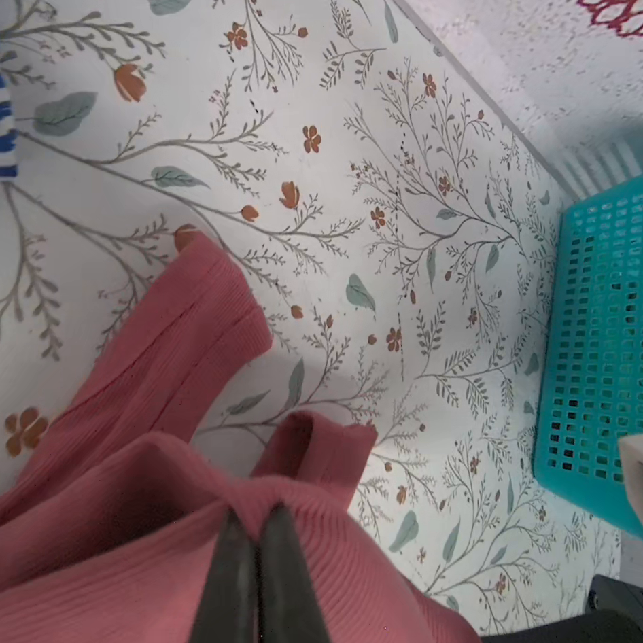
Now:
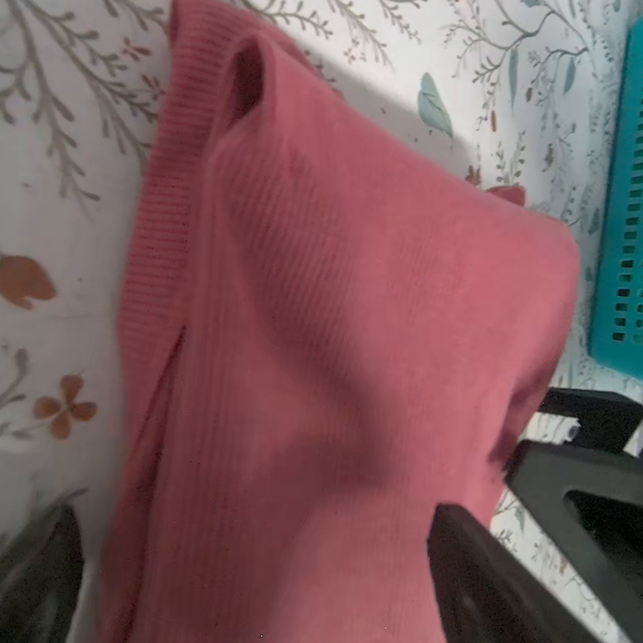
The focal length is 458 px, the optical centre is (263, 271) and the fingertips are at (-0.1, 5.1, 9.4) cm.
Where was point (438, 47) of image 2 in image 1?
[363, 257]
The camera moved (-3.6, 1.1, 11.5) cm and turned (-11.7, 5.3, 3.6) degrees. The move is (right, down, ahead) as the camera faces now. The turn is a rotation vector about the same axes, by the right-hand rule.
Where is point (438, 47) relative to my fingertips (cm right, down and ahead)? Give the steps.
Same point in image 1: (363, 257)
Lens distortion: small
With the camera's turn undone = (363, 257) rotated by (11.7, -5.3, -3.6) degrees = (317, 157)
Shift in x = 317 - 438 = -121 px
Pixels from centre = 317 - 263 = 54 px
Depth = (focal length × move right - pixels from centre × move ahead) / shift = (458 × (-3.6) - 54 × 11.5) / (-121) = (-1648.8 - 621) / (-121) = -2269.8 / (-121) = 18.8 cm
Right of the camera ≈ 7.3 cm
Down from the camera ≈ -8.7 cm
Offset = (right, down, depth) - fingertips = (7.3, -8.7, 18.8) - (-0.1, 5.1, 9.4) = (7.4, -13.8, 9.4) cm
If I closed now, would that point be between the fingertips? no
